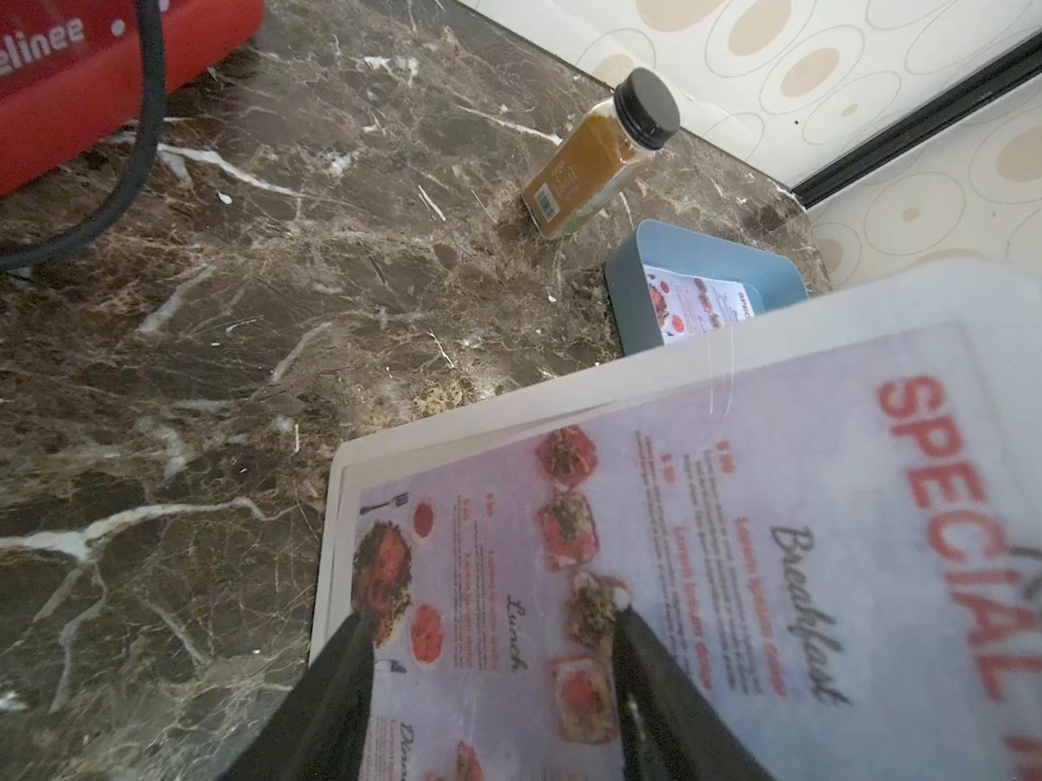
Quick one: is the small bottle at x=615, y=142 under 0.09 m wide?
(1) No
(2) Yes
2

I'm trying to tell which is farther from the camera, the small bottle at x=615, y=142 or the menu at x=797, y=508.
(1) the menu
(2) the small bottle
2

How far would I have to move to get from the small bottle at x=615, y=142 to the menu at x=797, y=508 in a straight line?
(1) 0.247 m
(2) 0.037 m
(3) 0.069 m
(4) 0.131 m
1

